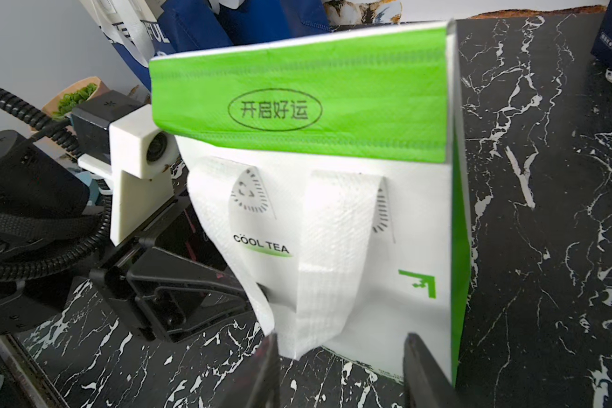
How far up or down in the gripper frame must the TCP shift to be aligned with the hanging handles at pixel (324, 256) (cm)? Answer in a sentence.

The tool-frame vertical offset from the gripper line to the hanging handles at pixel (324, 256) comes out to 0.5 cm up.

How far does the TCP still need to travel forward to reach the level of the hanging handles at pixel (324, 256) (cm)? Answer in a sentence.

The approach depth from the fingertips to the hanging handles at pixel (324, 256) is about 3.4 cm.

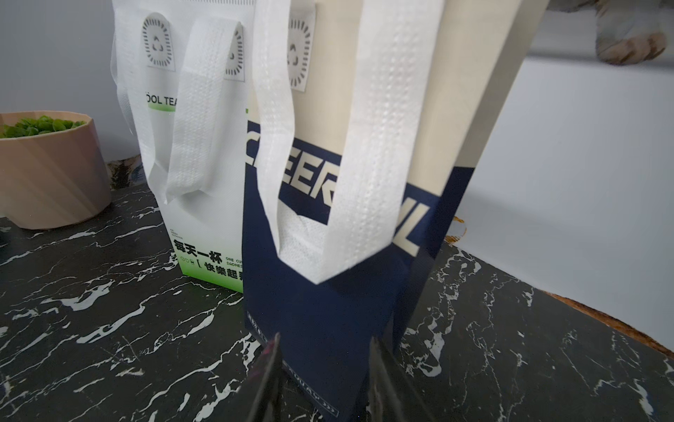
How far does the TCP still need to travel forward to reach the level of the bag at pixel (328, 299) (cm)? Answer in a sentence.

The approach depth from the fingertips to the bag at pixel (328, 299) is about 3.2 cm.

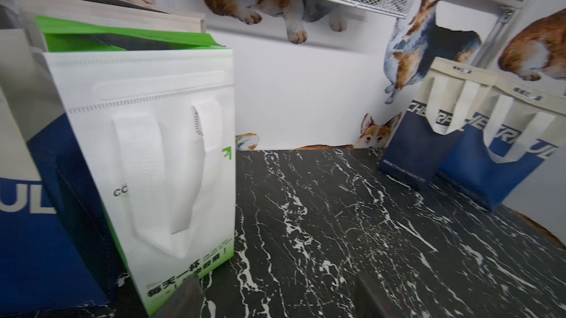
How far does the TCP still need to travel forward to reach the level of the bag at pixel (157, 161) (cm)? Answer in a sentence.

The approach depth from the fingertips to the bag at pixel (157, 161) is about 8.5 cm.

